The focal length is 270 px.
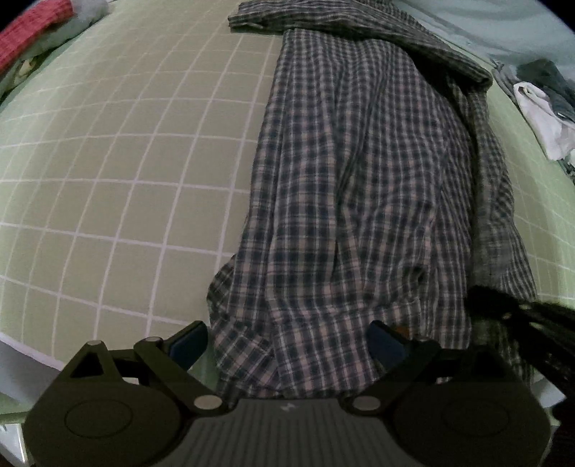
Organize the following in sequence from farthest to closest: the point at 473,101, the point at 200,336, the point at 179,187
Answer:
1. the point at 473,101
2. the point at 179,187
3. the point at 200,336

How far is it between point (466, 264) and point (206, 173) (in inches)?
8.23

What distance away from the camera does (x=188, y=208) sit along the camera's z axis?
6.78 inches

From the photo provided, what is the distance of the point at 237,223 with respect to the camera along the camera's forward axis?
17.5 cm

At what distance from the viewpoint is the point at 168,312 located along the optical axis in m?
0.153

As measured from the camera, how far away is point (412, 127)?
0.195 m

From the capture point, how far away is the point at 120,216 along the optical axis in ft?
0.533

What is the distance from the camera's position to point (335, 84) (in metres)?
0.189

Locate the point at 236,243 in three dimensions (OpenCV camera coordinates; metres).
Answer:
(-0.033, -0.011, 0.171)

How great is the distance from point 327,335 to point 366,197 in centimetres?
9.5

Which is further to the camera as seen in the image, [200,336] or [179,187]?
[179,187]

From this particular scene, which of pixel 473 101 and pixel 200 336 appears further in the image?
pixel 473 101

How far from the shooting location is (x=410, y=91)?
205mm

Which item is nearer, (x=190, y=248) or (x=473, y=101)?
(x=190, y=248)

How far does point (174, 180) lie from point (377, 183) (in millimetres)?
145

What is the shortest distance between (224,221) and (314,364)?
10.6 centimetres

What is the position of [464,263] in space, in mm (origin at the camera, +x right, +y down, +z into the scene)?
(138, 2, 179)

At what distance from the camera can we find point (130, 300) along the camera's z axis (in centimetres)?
15.0

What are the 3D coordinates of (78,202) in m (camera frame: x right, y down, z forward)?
(-0.161, -0.045, 0.159)

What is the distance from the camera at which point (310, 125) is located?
0.170 m

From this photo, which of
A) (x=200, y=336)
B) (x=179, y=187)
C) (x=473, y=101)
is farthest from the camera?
(x=473, y=101)

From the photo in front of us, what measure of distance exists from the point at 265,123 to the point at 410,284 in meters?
0.156
